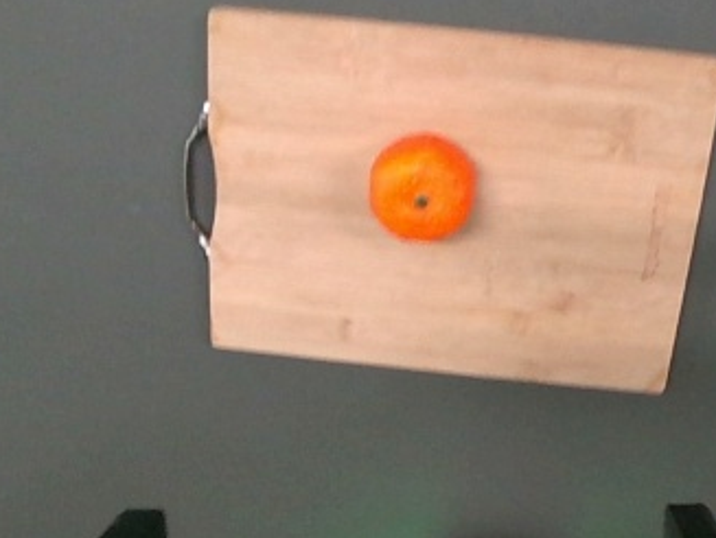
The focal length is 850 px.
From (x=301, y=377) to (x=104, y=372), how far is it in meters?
0.150

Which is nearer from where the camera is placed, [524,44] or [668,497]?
[524,44]

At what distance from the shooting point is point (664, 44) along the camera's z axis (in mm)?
517

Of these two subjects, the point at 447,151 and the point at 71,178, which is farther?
the point at 71,178

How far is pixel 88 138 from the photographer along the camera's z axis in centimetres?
60.6

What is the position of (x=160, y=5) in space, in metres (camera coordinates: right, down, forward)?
(-0.126, -0.171, 0.565)

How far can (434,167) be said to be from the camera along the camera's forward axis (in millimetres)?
508

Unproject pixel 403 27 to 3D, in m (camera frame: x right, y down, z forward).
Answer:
(0.030, -0.153, 0.532)

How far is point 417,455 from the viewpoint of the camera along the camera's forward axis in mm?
651

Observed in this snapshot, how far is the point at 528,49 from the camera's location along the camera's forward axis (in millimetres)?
522

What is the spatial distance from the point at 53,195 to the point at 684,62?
0.438 meters

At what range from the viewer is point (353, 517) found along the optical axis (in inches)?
26.75

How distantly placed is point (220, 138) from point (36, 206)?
150 millimetres

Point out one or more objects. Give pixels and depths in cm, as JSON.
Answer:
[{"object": "orange", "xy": [421, 186], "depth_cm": 50.9}]

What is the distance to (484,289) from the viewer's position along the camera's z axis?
58.4cm

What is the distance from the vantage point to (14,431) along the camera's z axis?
2.300 feet

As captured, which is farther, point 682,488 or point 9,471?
point 9,471

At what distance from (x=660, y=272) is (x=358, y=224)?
0.209 metres
